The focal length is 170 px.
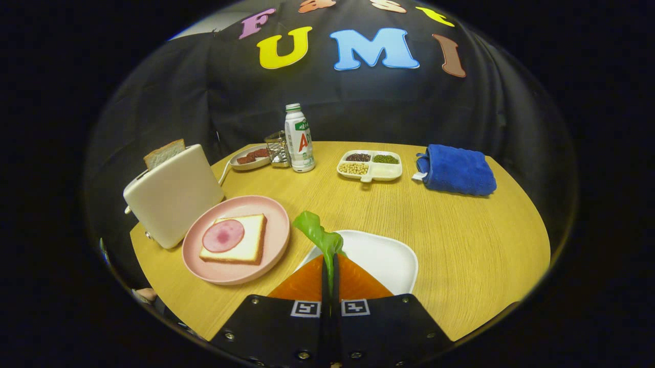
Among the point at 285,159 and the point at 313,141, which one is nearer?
the point at 285,159

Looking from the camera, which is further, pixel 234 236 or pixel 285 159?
pixel 285 159

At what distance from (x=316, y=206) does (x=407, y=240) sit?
0.18 m

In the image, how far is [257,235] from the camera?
225 mm

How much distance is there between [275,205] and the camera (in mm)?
281

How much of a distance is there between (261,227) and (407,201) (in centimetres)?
26.9

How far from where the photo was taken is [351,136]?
0.69m

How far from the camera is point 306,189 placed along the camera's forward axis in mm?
377

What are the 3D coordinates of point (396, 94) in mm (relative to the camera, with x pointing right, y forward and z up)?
(252, 527, 440)

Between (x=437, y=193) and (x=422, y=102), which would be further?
(x=422, y=102)

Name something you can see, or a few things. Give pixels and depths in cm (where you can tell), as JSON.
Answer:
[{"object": "pink plate", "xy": [274, 240], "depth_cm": 23.3}, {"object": "bread slice", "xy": [164, 152]}, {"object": "white tray", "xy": [389, 258], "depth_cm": 19.7}, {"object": "toaster", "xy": [174, 197]}, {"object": "leafy greens", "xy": [318, 234]}]

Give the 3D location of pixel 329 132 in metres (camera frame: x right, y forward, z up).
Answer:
(-0.014, 0.710, 0.298)

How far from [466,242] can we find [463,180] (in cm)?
16.1

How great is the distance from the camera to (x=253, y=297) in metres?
0.06

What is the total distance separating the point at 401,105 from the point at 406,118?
67 millimetres

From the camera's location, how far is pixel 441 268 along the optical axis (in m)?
0.17

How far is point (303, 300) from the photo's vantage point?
67 mm

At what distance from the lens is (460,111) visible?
46.7 cm
